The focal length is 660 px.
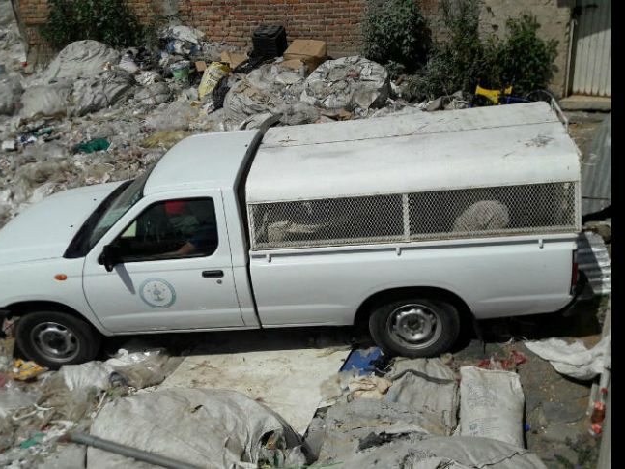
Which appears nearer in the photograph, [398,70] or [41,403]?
[41,403]

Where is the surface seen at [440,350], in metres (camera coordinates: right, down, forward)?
(1.11, 1.00, 5.72)

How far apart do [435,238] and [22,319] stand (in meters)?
3.71

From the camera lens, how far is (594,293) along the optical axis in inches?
252

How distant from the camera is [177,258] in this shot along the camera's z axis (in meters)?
5.45

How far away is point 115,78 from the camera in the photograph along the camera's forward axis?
1150 centimetres

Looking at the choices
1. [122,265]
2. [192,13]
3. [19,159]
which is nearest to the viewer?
[122,265]

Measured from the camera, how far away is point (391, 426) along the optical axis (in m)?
4.67

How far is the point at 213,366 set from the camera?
6.13 m

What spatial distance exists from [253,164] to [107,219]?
138 cm

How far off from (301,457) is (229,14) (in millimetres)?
9470

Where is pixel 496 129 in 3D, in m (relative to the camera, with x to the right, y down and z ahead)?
(1.54, -0.88, 5.57)

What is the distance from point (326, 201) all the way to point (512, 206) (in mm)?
1437

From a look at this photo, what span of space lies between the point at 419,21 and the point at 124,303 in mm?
7257

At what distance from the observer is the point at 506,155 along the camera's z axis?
5.09 metres

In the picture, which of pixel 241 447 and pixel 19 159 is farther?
pixel 19 159

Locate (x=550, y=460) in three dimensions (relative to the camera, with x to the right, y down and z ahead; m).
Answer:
(1.72, 1.64, 4.82)

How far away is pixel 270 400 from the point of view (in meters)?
5.69

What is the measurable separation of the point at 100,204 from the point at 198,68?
605 cm

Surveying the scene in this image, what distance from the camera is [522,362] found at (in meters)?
5.76

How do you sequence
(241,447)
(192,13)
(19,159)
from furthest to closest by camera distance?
1. (192,13)
2. (19,159)
3. (241,447)

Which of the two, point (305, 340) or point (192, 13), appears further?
point (192, 13)

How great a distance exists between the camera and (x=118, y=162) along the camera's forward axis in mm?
9602
